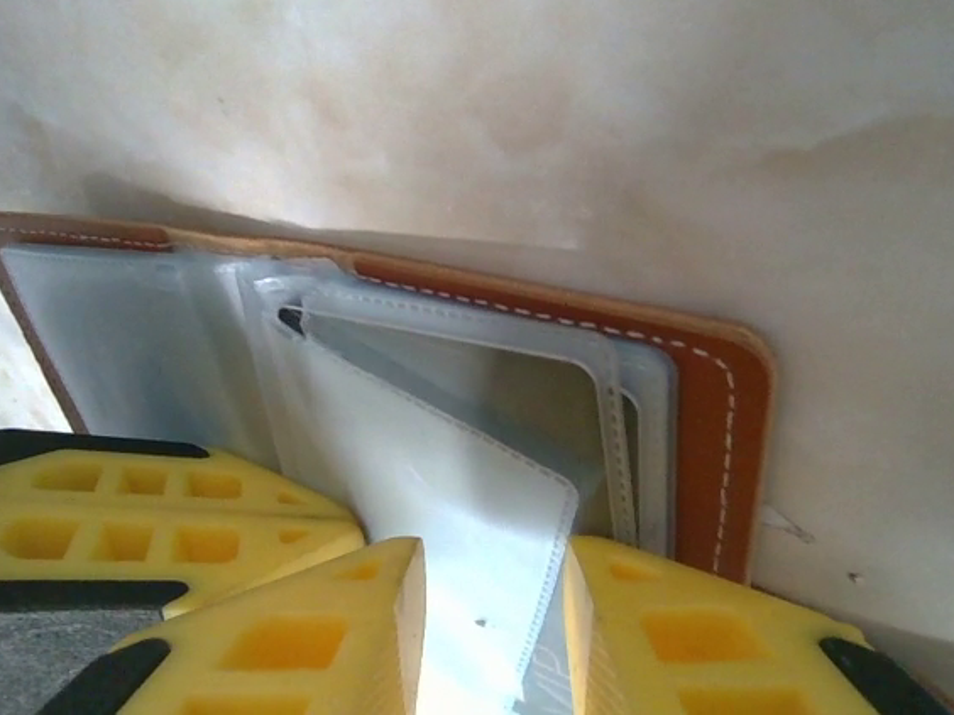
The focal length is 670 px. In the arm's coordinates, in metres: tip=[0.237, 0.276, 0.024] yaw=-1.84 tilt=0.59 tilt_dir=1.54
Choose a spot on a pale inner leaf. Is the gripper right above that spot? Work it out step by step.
Pale inner leaf: at (459, 452)
Where the gripper would land: (527, 525)
Gap right in the picture ≈ -0.013 m
Gap up in the picture ≈ 0.008 m
Picture right, in the arm's axes = (cos(yaw), sin(yaw)) = (cos(-1.84), sin(-1.84)) = (-0.266, -0.964)
Picture up, in the arm's axes = (-sin(yaw), cos(yaw)) = (0.964, -0.266)
Move = gap right × picture right + gap up × picture up = -0.013 × (-0.266, -0.964) + 0.008 × (0.964, -0.266) = (0.011, 0.010) m
Target = tip + move = (0.237, 0.276) + (0.011, 0.010) = (0.248, 0.286) m
Distance to move = √(0.011² + 0.010²) = 0.015 m
Lined up (within 0.02 m)? 0.015 < 0.02, so yes
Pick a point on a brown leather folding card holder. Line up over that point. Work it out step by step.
Brown leather folding card holder: at (719, 392)
Where the gripper would land: (527, 525)
Gap right in the picture ≈ 0.021 m
Gap up in the picture ≈ 0.033 m
Picture right, in the arm's axes = (cos(yaw), sin(yaw)) = (cos(-1.84), sin(-1.84)) = (-0.266, -0.964)
Picture up, in the arm's axes = (-sin(yaw), cos(yaw)) = (0.964, -0.266)
Move = gap right × picture right + gap up × picture up = 0.021 × (-0.266, -0.964) + 0.033 × (0.964, -0.266) = (0.026, -0.029) m
Target = tip + move = (0.237, 0.276) + (0.026, -0.029) = (0.263, 0.247) m
Distance to move = √(0.026² + (-0.029)²) = 0.039 m
Lined up before moving (within 0.02 m)? 0.039 ≥ 0.02, so no
